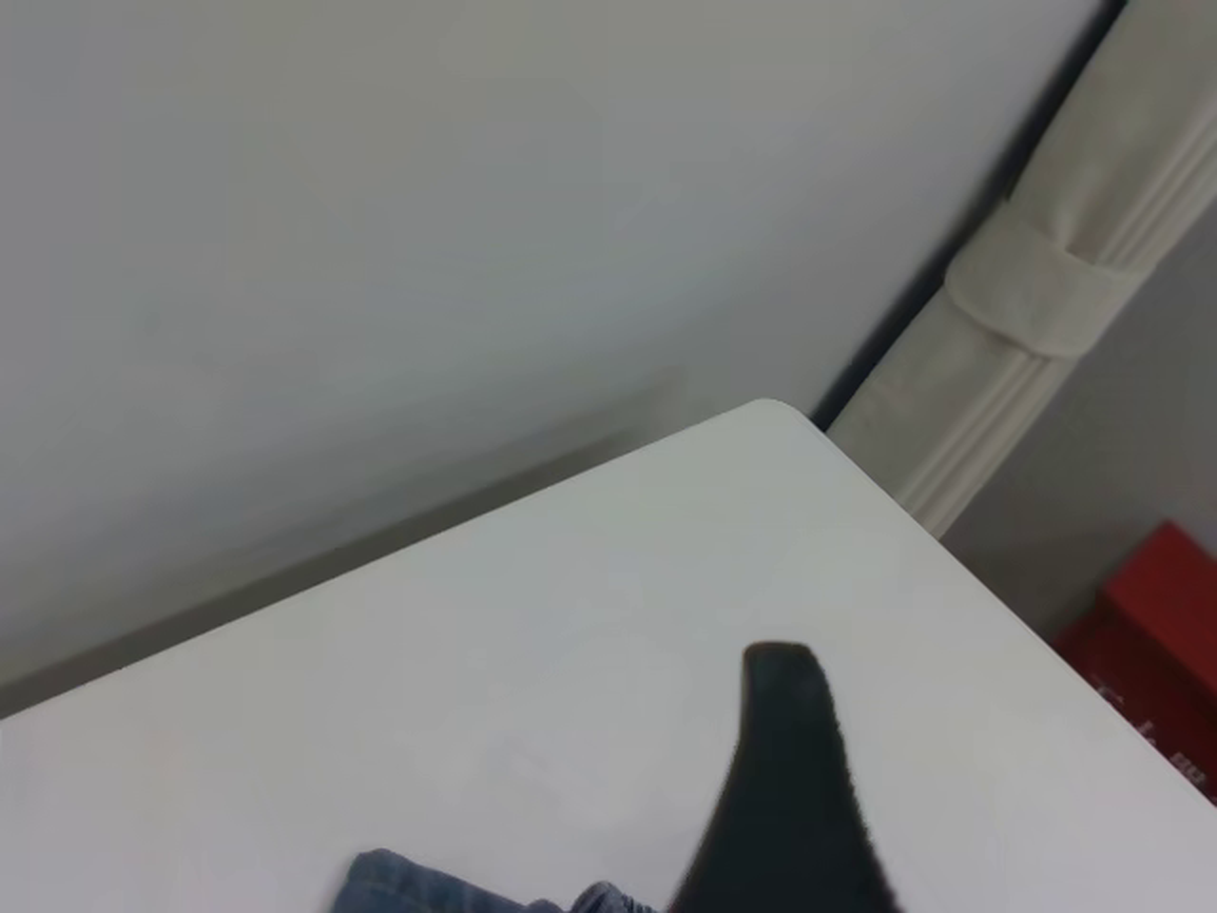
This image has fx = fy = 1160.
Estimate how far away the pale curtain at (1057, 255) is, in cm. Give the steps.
Real span ≈ 16.6 cm
Edge pixels: (994, 211), (1126, 304)
Span in pixels = sqrt((1126 - 994)^2 + (304 - 211)^2) = 161 px
Depth = focal length * real span / span in pixels = 1160 * 16.6 / 161 = 119.6 cm
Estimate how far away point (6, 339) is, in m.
0.444
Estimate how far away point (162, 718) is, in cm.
51.3
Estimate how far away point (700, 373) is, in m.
0.988
